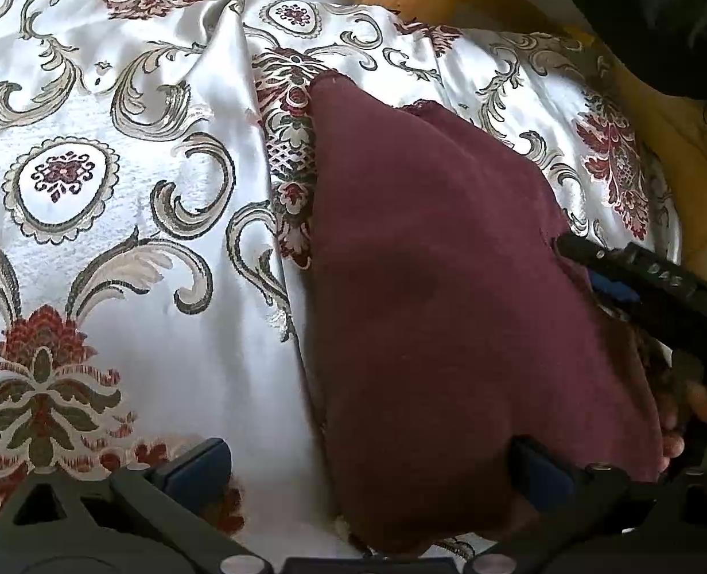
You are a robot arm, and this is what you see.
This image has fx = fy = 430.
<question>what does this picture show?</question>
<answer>a gripper is reaching toward a maroon cloth lying on shiny white fabric with floral and scroll patterns, with part of a hand and a black device at the right.</answer>
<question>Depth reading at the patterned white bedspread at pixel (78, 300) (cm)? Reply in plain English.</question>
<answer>That's 15.7 centimetres.</answer>
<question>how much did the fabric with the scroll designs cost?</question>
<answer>can't tell from the photo</answer>
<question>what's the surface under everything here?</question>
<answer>shiny white fabric with a floral and scroll pattern</answer>
